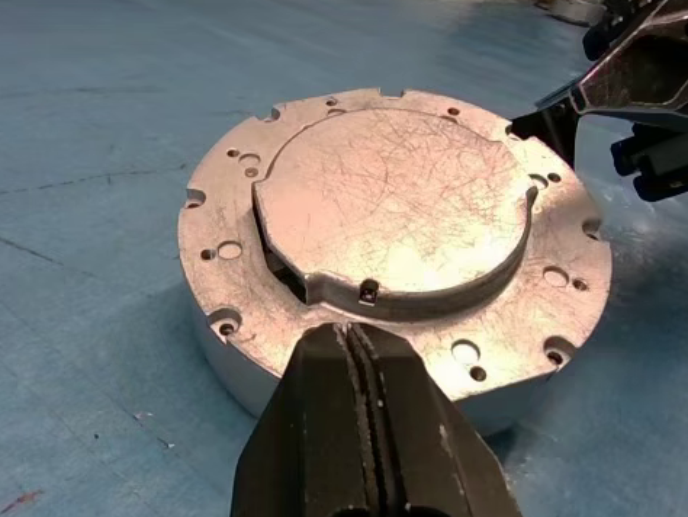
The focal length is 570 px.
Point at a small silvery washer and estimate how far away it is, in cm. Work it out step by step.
Position in the image: (398, 214)
Endpoints: (178, 240), (610, 275)
Span in pixels = √((610 − 178)² + (275 − 240)²) = 433 px
Actual span ≈ 9.7 cm
Distance from the camera = focal length × actual span / span in pixels = 570 × 9.7 / 433 = 12.8 cm
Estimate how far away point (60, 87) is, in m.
0.264
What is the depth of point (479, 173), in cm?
13.8
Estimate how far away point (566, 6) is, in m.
1.028
